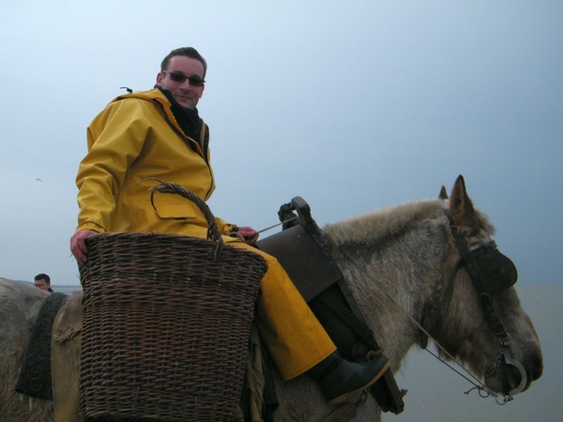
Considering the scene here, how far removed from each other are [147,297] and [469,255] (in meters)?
1.96

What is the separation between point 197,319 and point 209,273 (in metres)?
0.21

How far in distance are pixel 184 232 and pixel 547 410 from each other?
7.54 meters

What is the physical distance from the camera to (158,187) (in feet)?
7.61

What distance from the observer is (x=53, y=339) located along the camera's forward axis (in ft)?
8.40

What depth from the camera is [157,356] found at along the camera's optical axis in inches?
86.7

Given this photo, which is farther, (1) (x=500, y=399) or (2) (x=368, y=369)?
(1) (x=500, y=399)

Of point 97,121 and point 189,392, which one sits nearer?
point 189,392

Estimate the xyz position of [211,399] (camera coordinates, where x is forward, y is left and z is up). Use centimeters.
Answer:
(228, 31, -84)

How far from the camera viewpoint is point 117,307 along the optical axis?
2217 mm

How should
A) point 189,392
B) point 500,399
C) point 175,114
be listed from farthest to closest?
point 500,399, point 175,114, point 189,392

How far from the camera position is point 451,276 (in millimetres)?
3150

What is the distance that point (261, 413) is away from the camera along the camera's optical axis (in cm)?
258

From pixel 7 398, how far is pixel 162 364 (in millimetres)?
919

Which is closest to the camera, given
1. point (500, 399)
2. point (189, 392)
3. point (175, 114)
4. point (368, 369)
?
point (189, 392)

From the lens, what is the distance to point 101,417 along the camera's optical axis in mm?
2234

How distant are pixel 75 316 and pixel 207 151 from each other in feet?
4.81

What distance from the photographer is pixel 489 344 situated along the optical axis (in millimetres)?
3150

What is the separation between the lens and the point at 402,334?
3.11 meters

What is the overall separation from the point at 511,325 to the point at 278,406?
1.55 metres

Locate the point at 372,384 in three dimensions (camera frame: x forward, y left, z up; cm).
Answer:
(292, -52, -99)

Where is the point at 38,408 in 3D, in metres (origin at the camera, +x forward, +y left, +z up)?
(2.53, 1.20, -0.97)

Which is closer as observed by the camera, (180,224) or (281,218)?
(180,224)
